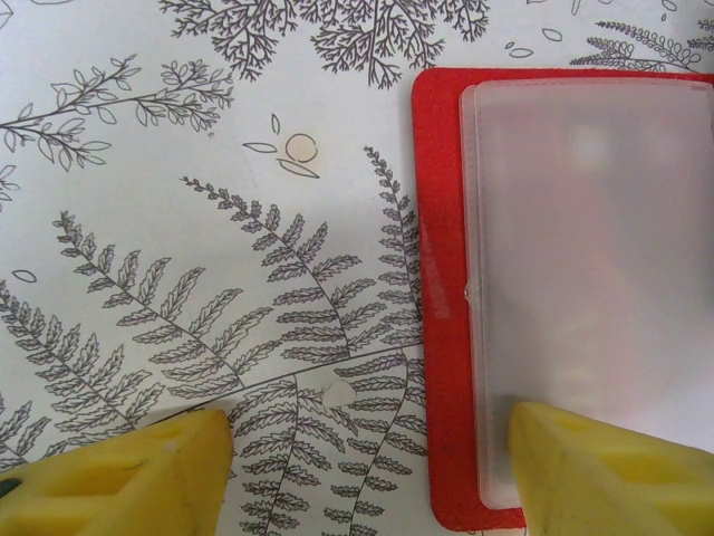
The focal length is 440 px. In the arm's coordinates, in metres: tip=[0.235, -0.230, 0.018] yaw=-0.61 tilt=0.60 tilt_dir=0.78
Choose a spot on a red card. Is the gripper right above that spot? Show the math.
Red card: at (460, 510)
Spot straight below the gripper: (366, 422)
Offset right in the image ≈ 0.022 m
Offset up in the image ≈ -0.020 m
Image right, in the arm's axes = (cos(yaw), sin(yaw)) = (cos(-0.61), sin(-0.61)) = (0.820, -0.573)
Image up, in the arm's axes = (-sin(yaw), cos(yaw)) = (0.573, 0.820)
Move = offset right × image right + offset up × image up = 0.022 × (0.820, -0.573) + (-0.020) × (0.573, 0.820) = (0.007, -0.029) m
Target = tip + move = (0.235, -0.230) + (0.007, -0.029) = (0.242, -0.259) m
Length of the move = √(0.007² + (-0.029)²) = 0.030 m
Lined up (within 0.02 m)? 0.030 ≥ 0.02, so no
